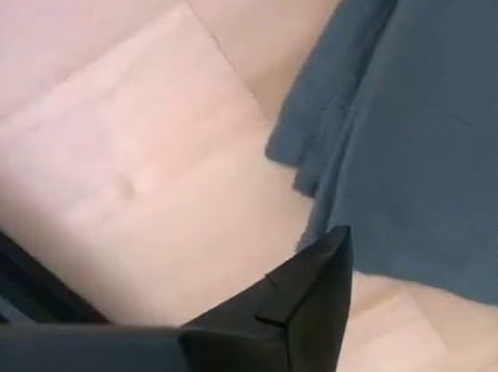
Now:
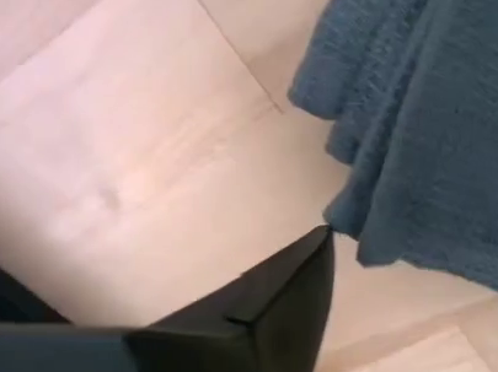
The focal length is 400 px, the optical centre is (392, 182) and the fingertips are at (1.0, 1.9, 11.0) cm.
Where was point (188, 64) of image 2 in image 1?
[199, 83]
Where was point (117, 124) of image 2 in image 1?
[137, 129]
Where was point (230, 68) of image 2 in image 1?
[231, 87]
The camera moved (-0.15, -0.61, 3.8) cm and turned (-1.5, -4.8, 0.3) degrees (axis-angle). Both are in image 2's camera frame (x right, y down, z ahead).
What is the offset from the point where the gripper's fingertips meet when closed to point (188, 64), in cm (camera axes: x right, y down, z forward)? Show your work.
In image 1: (199, 83)
Lens distortion: small
Without the rotation = (199, 83) rotated by (1.5, 4.8, -0.3) degrees = (237, 76)
Shift in x = 237 - 188 = 49 px
Pixels from centre = 237 - 392 = -155 px
Depth = (focal length × move right - pixels from centre × move ahead) / shift = (400 × (-0.15) - (-155) × 3.8) / 49 = (-60 - (-589)) / 49 = 529 / 49 = 10.8 cm
Right of the camera = (x - centre x) × depth / focal length = (188 - 392) × 10.8 / 400 = -5.5 cm
Down from the camera = (y - centre y) × depth / focal length = (64 - 182) × 10.8 / 400 = -3.2 cm
Offset = (right, down, depth) - fingertips = (-5.5, -3.2, 10.8) - (1.0, 1.9, 11.0) = (-6.5, -5.1, -0.2) cm
If I closed now, would that point be between the fingertips? no
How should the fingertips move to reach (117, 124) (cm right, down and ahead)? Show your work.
In image 1: (137, 129)
Lens distortion: small
Without the rotation = (137, 129) rotated by (1.5, 4.8, -0.3) degrees = (181, 122)
Shift in x = 181 - 117 = 64 px
Pixels from centre = 181 - 392 = -211 px
Depth = (focal length × move right - pixels from centre × move ahead) / shift = (400 × (-0.15) - (-211) × 3.8) / 64 = (-60 - (-801.8)) / 64 = 741.8 / 64 = 11.6 cm
Right of the camera = (x - centre x) × depth / focal length = (117 - 392) × 11.6 / 400 = -8.0 cm
Down from the camera = (y - centre y) × depth / focal length = (124 - 182) × 11.6 / 400 = -1.7 cm
Offset = (right, down, depth) - fingertips = (-8.0, -1.7, 11.6) - (1.0, 1.9, 11.0) = (-9.0, -3.6, 0.6) cm
If I closed now, would that point be between the fingertips? no
